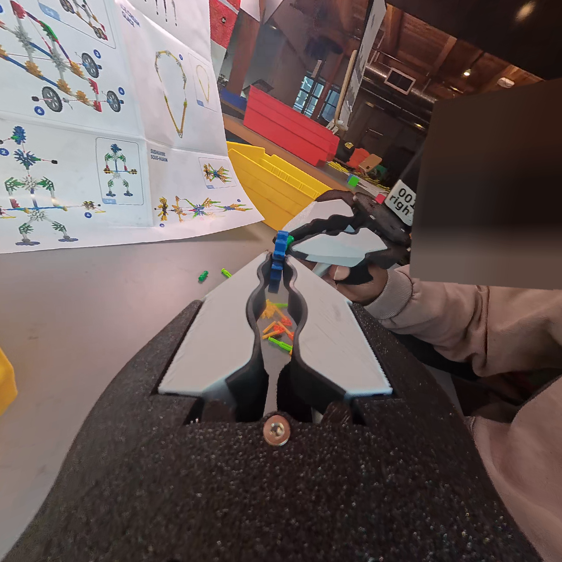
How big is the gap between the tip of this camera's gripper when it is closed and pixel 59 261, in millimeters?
230

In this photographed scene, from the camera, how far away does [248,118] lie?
0.725 m

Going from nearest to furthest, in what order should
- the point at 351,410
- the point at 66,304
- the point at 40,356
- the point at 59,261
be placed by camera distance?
the point at 351,410 → the point at 40,356 → the point at 66,304 → the point at 59,261

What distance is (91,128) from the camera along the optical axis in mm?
251

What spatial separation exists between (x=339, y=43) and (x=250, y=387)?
6365mm

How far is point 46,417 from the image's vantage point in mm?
145

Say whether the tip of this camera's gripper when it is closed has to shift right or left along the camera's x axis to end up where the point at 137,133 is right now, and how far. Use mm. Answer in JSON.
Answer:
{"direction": "left", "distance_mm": 175}

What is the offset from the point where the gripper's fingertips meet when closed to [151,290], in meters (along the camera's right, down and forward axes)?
(-0.138, 0.025, 0.099)

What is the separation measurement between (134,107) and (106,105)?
1.30 inches

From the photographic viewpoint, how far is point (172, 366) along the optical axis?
7.0cm

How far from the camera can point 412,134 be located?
16.259 ft

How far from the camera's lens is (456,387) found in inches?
14.68

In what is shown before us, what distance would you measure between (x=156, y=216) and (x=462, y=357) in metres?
0.508

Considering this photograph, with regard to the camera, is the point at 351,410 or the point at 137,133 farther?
the point at 137,133

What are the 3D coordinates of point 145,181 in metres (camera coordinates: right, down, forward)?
(-0.179, -0.131, 0.311)

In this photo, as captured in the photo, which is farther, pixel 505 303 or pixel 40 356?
pixel 505 303

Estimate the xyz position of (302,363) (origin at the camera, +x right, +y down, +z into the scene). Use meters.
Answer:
(0.007, 0.025, 0.072)

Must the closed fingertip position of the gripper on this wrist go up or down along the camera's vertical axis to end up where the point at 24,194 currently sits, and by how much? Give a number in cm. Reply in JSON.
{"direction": "up", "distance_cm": 7.4}

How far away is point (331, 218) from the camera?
0.644 feet

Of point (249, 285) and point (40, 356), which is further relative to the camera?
point (40, 356)

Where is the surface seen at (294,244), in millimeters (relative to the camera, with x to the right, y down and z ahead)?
(9, -24, 157)

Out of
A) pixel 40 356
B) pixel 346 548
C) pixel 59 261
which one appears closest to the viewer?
pixel 346 548

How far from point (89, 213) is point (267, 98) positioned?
0.628 metres

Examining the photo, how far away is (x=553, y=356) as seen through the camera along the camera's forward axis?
0.306 meters

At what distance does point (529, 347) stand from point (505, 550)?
0.404 metres

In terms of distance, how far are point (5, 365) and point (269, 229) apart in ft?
1.434

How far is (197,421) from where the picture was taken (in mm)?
60
